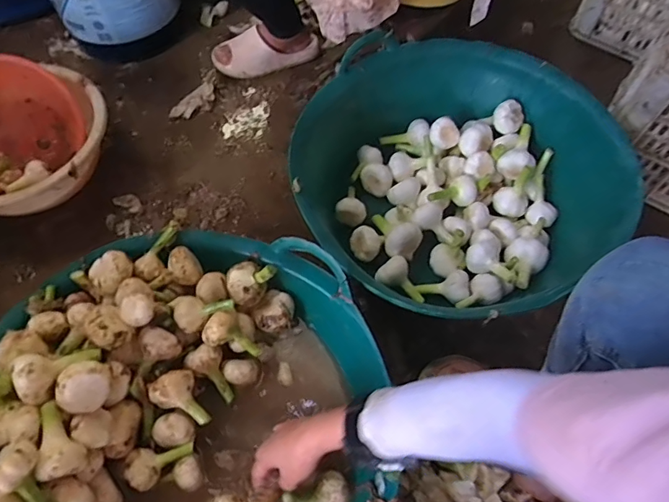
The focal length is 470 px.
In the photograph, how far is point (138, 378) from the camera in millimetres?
581

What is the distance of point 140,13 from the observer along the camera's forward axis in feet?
3.336

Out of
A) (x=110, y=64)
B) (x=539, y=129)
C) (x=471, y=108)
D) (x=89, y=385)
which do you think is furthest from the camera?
(x=110, y=64)

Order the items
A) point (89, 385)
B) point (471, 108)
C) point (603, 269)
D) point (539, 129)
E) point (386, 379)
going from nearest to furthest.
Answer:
point (603, 269), point (89, 385), point (386, 379), point (539, 129), point (471, 108)

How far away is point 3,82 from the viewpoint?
0.867 m

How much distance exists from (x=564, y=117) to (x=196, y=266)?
2.093ft

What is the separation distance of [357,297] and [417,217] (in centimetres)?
17.5

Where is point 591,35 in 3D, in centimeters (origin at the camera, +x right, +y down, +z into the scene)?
(54.7, -45.9, 100.6)

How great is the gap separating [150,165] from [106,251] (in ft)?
1.270

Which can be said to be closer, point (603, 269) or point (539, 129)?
point (603, 269)

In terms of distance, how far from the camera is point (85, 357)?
0.544m

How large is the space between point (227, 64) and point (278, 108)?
155 mm

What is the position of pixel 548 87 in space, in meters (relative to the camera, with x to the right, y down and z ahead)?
(0.366, -0.280, 0.808)

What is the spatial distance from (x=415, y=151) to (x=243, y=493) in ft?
2.142

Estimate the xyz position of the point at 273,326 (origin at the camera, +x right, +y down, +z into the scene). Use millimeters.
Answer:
(-85, 105, 656)

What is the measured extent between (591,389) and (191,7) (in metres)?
1.214

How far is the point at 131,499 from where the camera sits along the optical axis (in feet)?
1.887

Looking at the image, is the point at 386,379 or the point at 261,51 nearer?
the point at 386,379

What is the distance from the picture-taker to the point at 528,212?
2.784 feet

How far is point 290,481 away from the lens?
20.33 inches

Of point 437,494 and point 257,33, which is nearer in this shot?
point 437,494

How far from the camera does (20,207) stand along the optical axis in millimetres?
798

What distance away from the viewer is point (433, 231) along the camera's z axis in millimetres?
818
